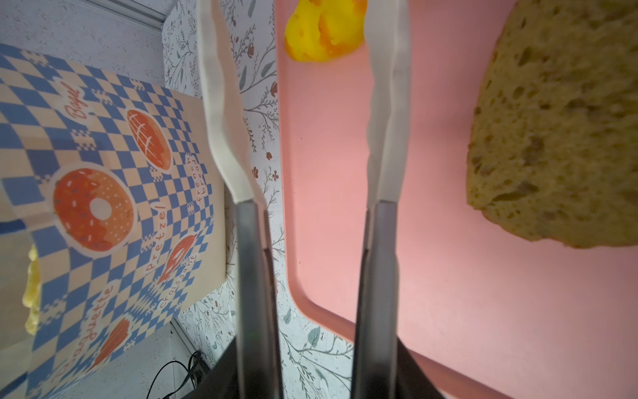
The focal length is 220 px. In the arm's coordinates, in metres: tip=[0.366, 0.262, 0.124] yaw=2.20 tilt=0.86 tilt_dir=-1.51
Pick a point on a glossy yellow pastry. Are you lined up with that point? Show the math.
Glossy yellow pastry: at (324, 28)
Where the gripper would land if lowered vertically: (409, 260)
Gap right in the picture ≈ -0.049 m
Gap up in the picture ≈ 0.162 m
Picture right, in the arm's axes = (cos(yaw), sin(yaw)) = (cos(2.20), sin(2.20)) = (-0.589, 0.808)
Picture up, in the arm's axes = (-sin(yaw), cos(yaw)) = (-0.808, -0.589)
Move = gap right · picture right + gap up · picture up = -0.049 · (-0.589, 0.808) + 0.162 · (-0.808, -0.589) = (-0.102, -0.135) m
Target = tip + move = (0.366, 0.262) + (-0.102, -0.135) = (0.264, 0.127) m
Length of the move = √((-0.102)² + (-0.135)²) = 0.169 m
Lined up (within 0.02 m)? 0.169 ≥ 0.02, so no
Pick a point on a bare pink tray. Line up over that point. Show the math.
Bare pink tray: at (519, 315)
Where the gripper would land if lowered vertically: (409, 260)
Gap right in the picture ≈ 0.063 m
Gap up in the picture ≈ -0.016 m
Picture right, in the arm's axes = (cos(yaw), sin(yaw)) = (cos(2.20), sin(2.20)) = (-0.589, 0.808)
Picture up, in the arm's axes = (-sin(yaw), cos(yaw)) = (-0.808, -0.589)
Move = gap right · picture right + gap up · picture up = 0.063 · (-0.589, 0.808) + (-0.016) · (-0.808, -0.589) = (-0.024, 0.060) m
Target = tip + move = (0.366, 0.262) + (-0.024, 0.060) = (0.342, 0.322) m
Length of the move = √((-0.024)² + 0.060²) = 0.065 m
Lined up already (within 0.02 m)? 0.065 ≥ 0.02, so no
